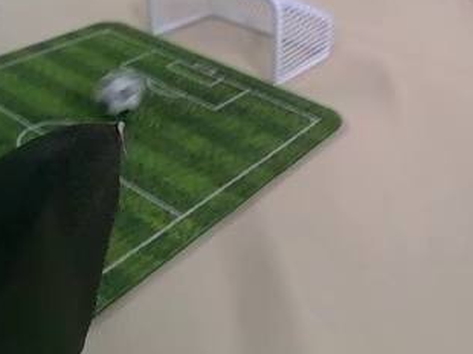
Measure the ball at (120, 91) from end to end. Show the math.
Real span ≈ 2.8 cm
Opposite edges: (104, 108), (138, 73)
Apparent span = √((138 − 104)² + (108 − 73)²) = 49 px
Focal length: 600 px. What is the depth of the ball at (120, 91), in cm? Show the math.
Distance from the camera = focal length × real span / apparent span = 600 × 2.8 / 49 = 34.3 cm
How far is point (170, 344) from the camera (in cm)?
20.7
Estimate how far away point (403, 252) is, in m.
0.256
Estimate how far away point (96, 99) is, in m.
0.334
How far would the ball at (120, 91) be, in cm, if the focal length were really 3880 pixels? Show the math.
Distance from the camera = focal length × real span / apparent span = 3880 × 2.8 / 49 = 221.7 cm
